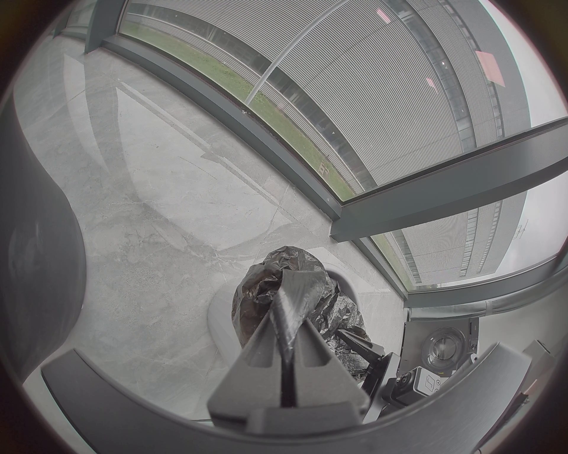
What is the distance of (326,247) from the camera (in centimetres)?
59.2

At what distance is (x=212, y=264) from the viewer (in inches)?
12.88

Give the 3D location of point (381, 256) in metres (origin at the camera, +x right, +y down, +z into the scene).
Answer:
(0.589, 0.172, 0.829)

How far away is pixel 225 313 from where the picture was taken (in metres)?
0.313

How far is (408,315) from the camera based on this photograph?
4.157 ft

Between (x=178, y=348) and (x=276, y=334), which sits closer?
(x=276, y=334)

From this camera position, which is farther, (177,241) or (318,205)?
(318,205)

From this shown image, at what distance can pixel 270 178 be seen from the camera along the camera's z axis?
483mm

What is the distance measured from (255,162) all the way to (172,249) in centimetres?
33.9

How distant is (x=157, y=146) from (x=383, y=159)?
2.400 feet

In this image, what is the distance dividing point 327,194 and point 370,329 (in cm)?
80.5

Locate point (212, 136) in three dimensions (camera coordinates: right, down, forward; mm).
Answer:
(-205, -264, 376)

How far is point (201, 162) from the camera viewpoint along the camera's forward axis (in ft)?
1.143

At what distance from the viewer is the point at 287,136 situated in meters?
0.474

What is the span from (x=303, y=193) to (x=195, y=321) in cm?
51.7

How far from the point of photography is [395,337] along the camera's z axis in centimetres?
101.7

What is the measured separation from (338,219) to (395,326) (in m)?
1.229

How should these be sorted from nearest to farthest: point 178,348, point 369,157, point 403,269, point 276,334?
point 276,334
point 178,348
point 369,157
point 403,269

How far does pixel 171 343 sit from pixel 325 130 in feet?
2.269

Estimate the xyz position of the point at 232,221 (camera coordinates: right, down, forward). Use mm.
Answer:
(-131, -17, 379)

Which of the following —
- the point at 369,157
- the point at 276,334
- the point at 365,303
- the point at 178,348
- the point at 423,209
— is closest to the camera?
the point at 276,334

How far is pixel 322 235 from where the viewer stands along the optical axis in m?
0.591

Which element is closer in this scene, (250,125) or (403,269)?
(250,125)
